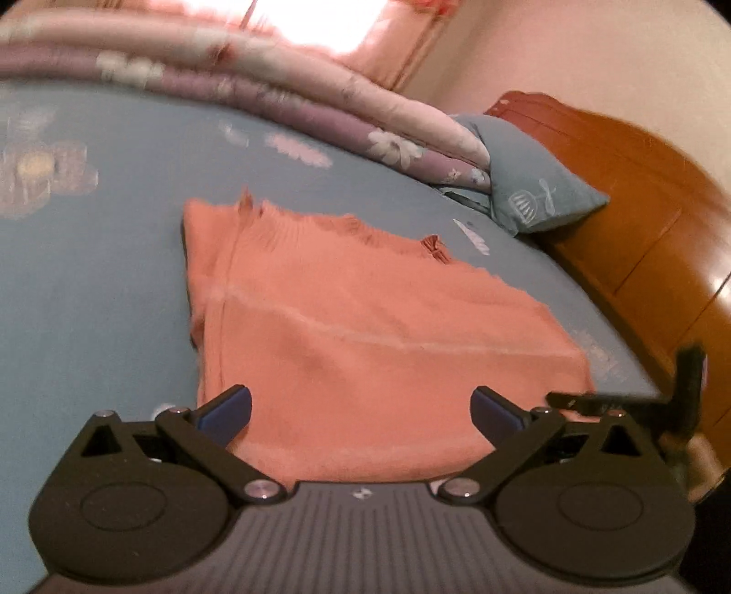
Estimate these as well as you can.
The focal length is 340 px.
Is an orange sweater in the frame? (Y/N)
Y
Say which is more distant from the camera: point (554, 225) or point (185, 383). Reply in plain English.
Point (554, 225), I'd say.
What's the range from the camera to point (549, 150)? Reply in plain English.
About 111.5 centimeters.
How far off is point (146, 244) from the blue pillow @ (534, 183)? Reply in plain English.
About 103.1 centimeters apart.
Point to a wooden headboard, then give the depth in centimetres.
(649, 220), 74.3 centimeters
